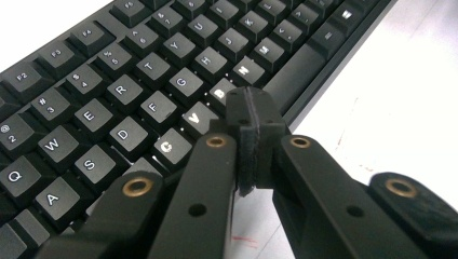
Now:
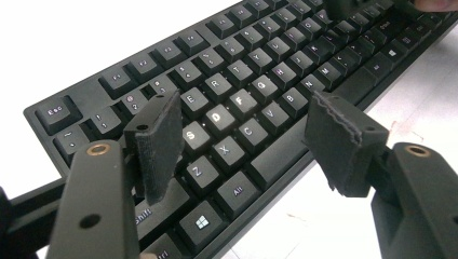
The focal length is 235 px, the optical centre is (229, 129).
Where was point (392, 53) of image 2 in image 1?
[347, 14]
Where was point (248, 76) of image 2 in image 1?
[165, 72]
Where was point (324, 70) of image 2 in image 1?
[263, 49]
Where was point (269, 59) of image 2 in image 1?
[191, 46]
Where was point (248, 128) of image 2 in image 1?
[167, 143]
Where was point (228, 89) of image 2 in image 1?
[138, 94]
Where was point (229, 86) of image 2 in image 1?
[140, 91]
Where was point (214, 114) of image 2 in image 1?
[120, 132]
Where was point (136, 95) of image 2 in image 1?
[15, 123]
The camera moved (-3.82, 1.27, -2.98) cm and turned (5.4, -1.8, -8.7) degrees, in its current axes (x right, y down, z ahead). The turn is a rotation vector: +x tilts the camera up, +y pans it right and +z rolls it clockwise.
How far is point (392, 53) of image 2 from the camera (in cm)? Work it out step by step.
In image 1: (347, 14)
Lens distortion: small
Corrected for the turn = (347, 14) rotated by (-5.4, 1.8, 8.7) degrees = (366, 58)
Shift in x = 366 − 392 = -26 px
Pixels from centre = 366 − 229 = 137 px
Depth = (focal length × move right − pixels from centre × move ahead) / shift = (235 × (-3.82) − 137 × (-2.98)) / (-26) = (-897.7 − (-408.26)) / (-26) = -489.44 / (-26) = 18.8 cm
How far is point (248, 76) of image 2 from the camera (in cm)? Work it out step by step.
In image 1: (165, 72)
Lens distortion: small
Corrected for the turn = (165, 72) rotated by (-5.4, 1.8, 8.7) degrees = (181, 87)
Shift in x = 181 − 248 = -67 px
Pixels from centre = 181 − 229 = -48 px
Depth = (focal length × move right − pixels from centre × move ahead) / shift = (235 × (-3.82) − (-48) × (-2.98)) / (-67) = (-897.7 − 143.04) / (-67) = -1040.74 / (-67) = 15.5 cm
